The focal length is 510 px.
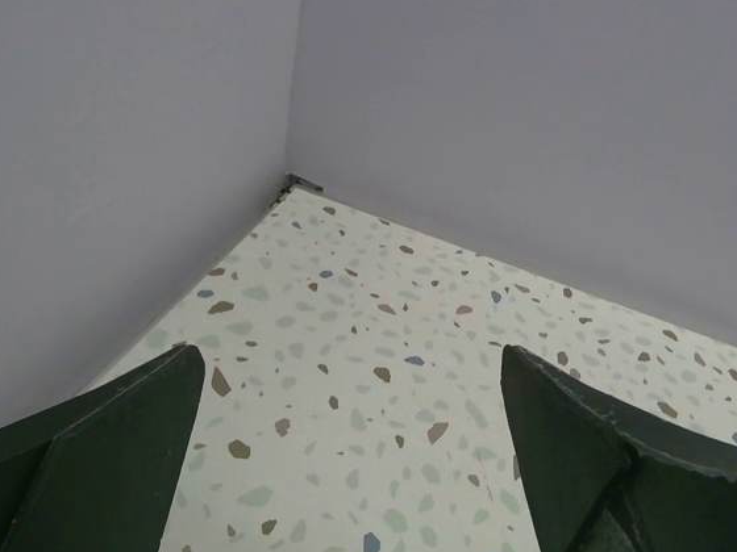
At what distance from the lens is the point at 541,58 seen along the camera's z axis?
53.2cm

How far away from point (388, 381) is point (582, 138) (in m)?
0.345

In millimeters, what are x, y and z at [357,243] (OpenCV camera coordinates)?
(-14, -40, 634)

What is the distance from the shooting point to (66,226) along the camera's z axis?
37.9cm

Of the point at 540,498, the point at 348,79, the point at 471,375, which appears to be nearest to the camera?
the point at 540,498

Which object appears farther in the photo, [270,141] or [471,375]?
[270,141]

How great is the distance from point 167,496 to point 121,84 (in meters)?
0.346

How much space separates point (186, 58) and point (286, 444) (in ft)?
1.094

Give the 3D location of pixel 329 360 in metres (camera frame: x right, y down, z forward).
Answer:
(-0.036, 0.080, 0.485)

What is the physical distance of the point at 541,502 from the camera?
0.371 ft

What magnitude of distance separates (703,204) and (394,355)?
1.267ft

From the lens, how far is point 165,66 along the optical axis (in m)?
0.414

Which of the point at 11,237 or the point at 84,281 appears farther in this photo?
the point at 84,281

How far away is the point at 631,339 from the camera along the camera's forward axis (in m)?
0.589

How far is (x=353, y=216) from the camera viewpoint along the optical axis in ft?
2.218

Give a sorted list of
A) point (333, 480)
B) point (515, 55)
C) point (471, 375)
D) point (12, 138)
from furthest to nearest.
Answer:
point (515, 55)
point (471, 375)
point (333, 480)
point (12, 138)

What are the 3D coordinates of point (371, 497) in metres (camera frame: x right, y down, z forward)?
(0.003, 0.169, 0.391)

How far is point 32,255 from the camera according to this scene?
359 mm

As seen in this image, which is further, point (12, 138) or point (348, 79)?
point (348, 79)

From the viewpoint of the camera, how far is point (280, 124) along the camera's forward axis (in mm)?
667

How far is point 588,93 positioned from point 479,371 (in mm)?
315

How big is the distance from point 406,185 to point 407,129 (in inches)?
3.08

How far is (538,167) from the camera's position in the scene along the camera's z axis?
23.70 inches
